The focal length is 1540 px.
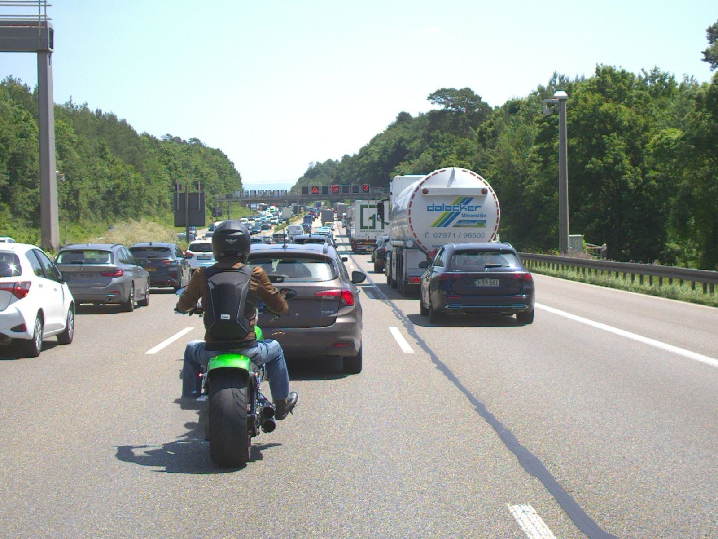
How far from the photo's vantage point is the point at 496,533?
322 inches

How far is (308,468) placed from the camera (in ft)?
34.2

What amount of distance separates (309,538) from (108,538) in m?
1.05

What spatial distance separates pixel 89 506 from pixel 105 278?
22671 millimetres

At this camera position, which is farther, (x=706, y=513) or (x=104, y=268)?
(x=104, y=268)

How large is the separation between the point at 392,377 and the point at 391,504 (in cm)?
876

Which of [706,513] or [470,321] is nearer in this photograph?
[706,513]

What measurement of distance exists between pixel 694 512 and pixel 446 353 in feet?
38.7

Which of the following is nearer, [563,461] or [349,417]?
[563,461]

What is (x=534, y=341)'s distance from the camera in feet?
76.5

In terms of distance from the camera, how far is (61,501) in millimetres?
9177

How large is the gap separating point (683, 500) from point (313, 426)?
4.25m

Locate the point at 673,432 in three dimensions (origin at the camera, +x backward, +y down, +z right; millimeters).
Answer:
(-12454, 1306, 2546)

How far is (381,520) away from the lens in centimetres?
856

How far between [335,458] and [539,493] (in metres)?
2.03

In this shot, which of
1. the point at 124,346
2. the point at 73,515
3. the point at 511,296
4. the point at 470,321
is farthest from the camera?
the point at 470,321

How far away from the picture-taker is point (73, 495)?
9.31m

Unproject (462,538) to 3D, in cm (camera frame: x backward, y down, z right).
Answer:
(-801, 139, 54)

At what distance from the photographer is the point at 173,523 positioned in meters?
8.40

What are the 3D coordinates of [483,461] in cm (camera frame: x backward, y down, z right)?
(-1082, 134, 87)

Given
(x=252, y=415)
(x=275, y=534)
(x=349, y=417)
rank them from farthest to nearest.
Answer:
(x=349, y=417) > (x=252, y=415) > (x=275, y=534)

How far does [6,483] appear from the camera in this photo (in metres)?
9.66

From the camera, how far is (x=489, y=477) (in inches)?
400
